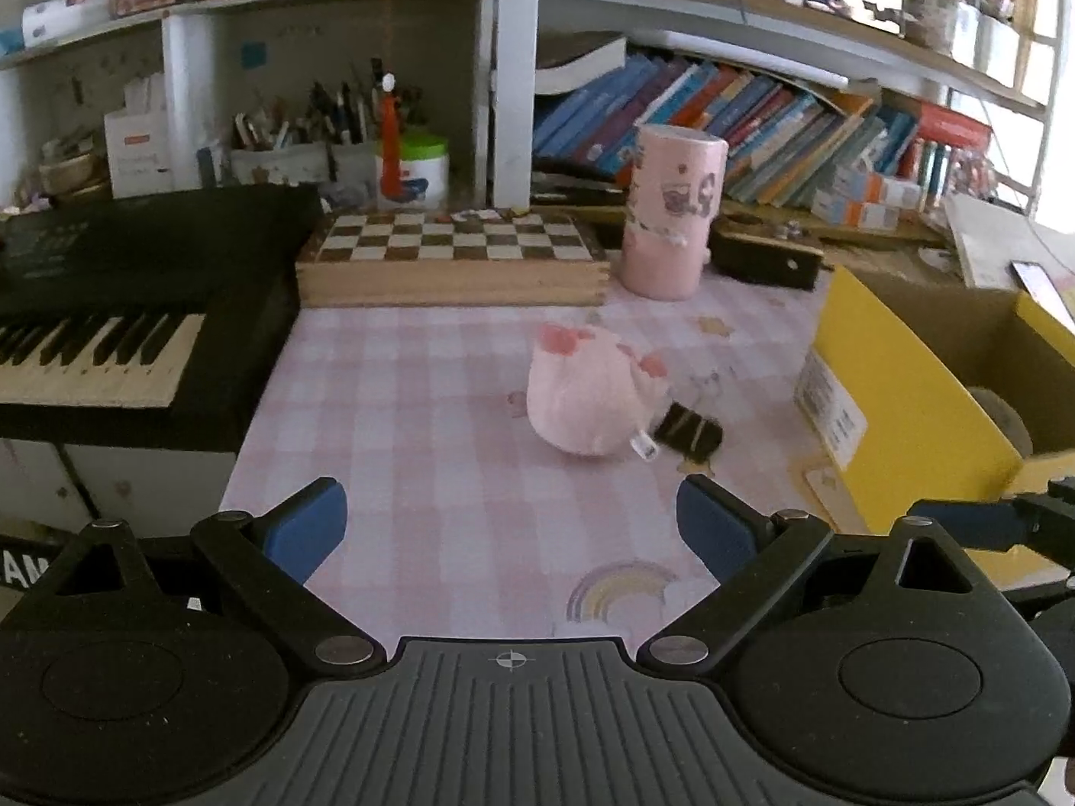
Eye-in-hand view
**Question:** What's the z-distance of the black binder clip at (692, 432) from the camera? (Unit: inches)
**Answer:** 14.4 inches or so.

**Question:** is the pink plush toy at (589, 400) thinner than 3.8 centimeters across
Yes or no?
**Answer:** No.

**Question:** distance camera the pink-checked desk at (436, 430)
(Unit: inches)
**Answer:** I'd say 14.8 inches.

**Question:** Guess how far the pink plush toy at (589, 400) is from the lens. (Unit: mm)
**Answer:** Close to 326 millimeters.

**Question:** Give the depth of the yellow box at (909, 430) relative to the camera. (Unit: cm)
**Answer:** 27.5 centimeters, roughly.

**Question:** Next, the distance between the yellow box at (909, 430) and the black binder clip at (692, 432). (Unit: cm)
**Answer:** Approximately 14.5 centimeters.

